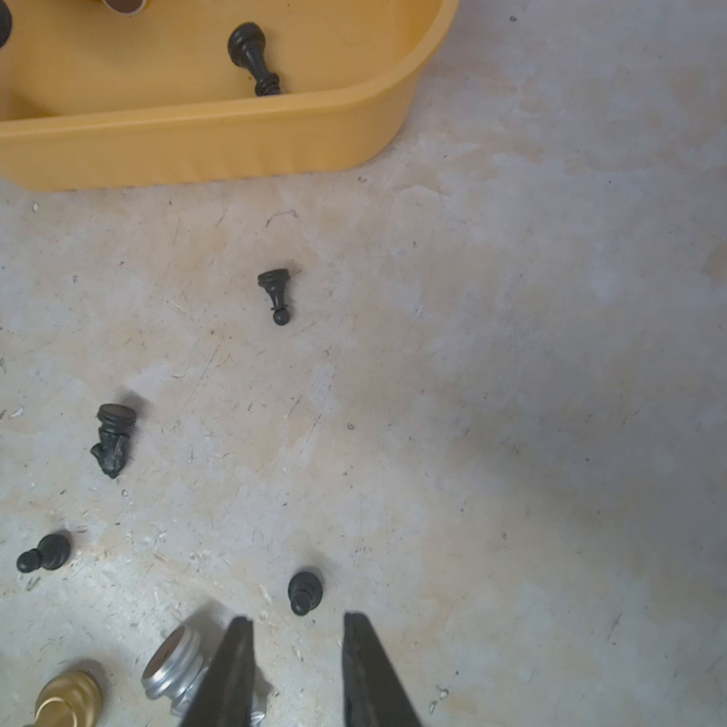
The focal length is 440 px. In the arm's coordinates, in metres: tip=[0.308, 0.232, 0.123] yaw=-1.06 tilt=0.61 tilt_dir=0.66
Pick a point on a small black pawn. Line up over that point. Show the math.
Small black pawn: pixel (305, 592)
Spot straight below the gripper: (328, 518)
Error right in the image ≈ -0.010 m
Error up in the image ≈ -0.028 m
Image right, in the arm's axes = (cos(yaw), sin(yaw)) = (cos(-1.06), sin(-1.06)) = (0.489, -0.872)
Image up, in the arm's axes = (-sin(yaw), cos(yaw)) = (0.872, 0.489)
Move = error right × image right + error up × image up = -0.010 × (0.489, -0.872) + (-0.028) × (0.872, 0.489) = (-0.029, -0.005) m
Target = tip + move = (0.308, 0.232) + (-0.029, -0.005) = (0.279, 0.227) m
Distance to move = √((-0.029)² + (-0.005)²) = 0.029 m
Already lined up (within 0.02 m)? 0.029 ≥ 0.02, so no
